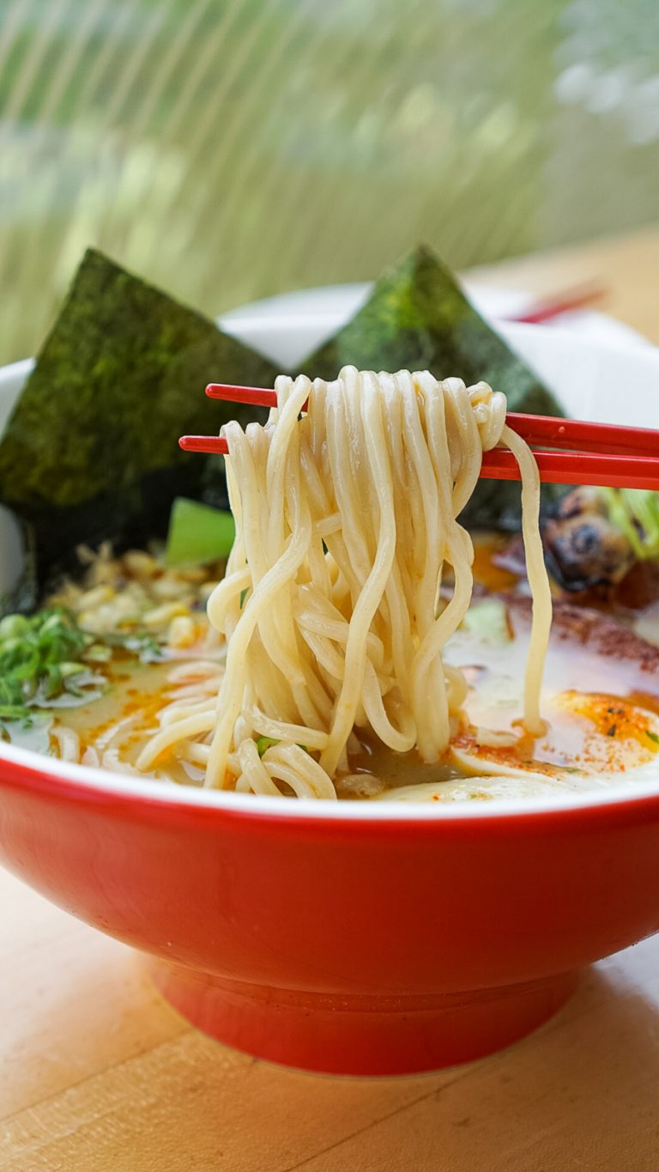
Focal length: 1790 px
The real-world distance between the triangular nori piece at <439, 349> and the spot at <0, 206> is approximately 29 cm.
Depth-wise, of the bundle of noodles hanging and the dark braised topping, the nearer is the bundle of noodles hanging.
Checking the triangular nori piece at <439, 349> against the bowl foot base, the farther from the camera turns out to be the triangular nori piece.
From the lens, the red chopstick at <561, 304> is about 70 cm away.
From where the picture was taken, the spot at <244, 124> is about 88 cm away.
